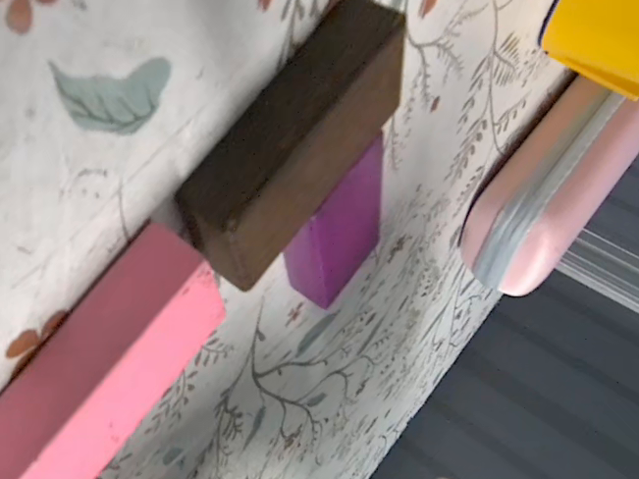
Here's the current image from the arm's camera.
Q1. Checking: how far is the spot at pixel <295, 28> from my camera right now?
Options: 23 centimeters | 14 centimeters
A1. 14 centimeters

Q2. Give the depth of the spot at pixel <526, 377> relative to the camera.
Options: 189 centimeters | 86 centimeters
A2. 86 centimeters

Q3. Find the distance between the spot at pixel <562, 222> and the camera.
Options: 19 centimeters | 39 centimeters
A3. 39 centimeters

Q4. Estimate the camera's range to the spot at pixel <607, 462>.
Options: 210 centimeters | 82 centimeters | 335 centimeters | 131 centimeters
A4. 82 centimeters

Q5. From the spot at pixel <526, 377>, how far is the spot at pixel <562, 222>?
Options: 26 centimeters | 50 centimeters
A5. 50 centimeters

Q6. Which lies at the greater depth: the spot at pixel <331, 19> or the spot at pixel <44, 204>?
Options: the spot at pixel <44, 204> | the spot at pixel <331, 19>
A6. the spot at pixel <331, 19>

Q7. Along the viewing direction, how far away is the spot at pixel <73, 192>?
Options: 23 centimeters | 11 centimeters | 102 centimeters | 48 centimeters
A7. 11 centimeters

